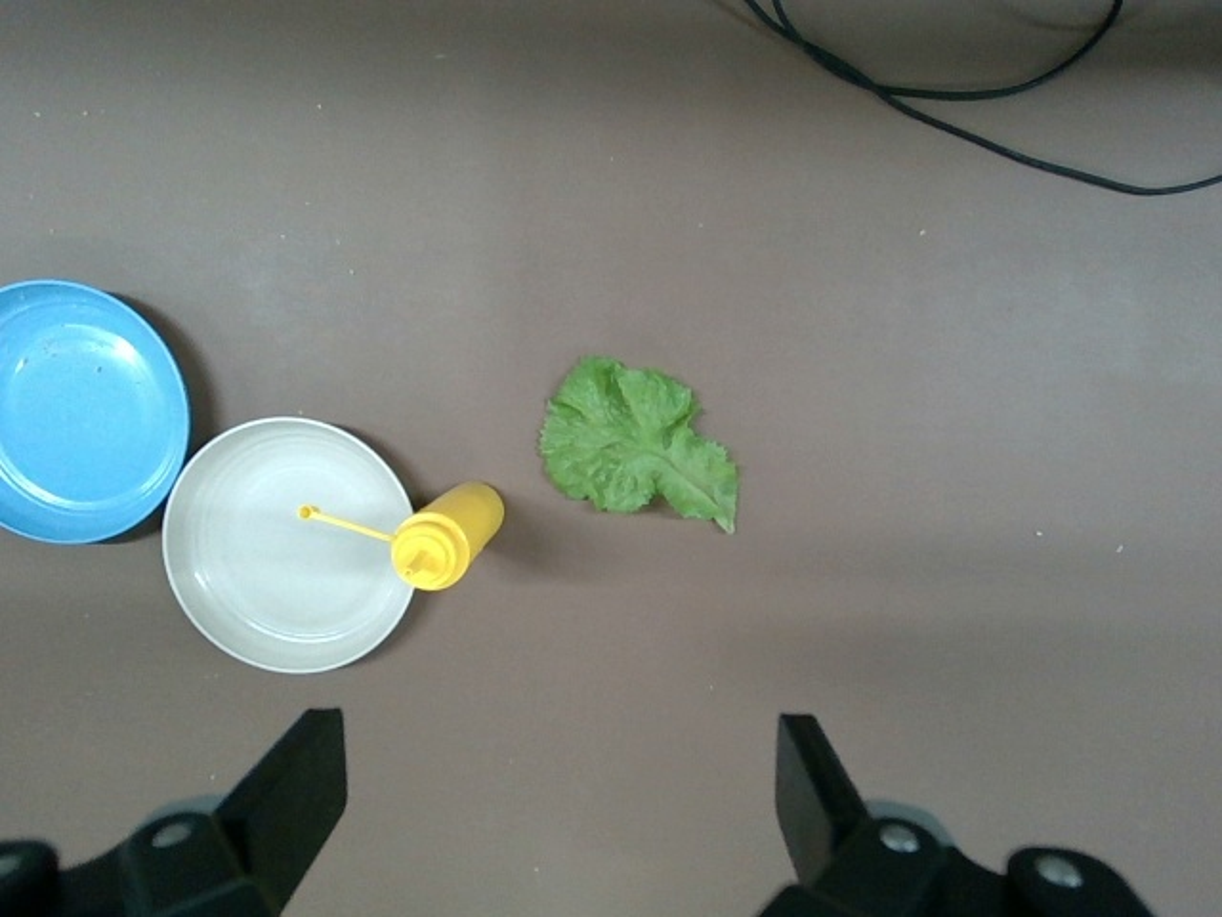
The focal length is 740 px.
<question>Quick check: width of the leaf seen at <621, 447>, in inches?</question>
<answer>About 5.5 in, judging by the image.</answer>
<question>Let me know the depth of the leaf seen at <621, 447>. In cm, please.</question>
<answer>Roughly 55.6 cm.</answer>
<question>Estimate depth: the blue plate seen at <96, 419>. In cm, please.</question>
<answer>The depth is 56.5 cm.</answer>
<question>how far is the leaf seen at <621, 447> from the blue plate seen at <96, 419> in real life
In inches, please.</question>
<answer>16.0 in or so.</answer>
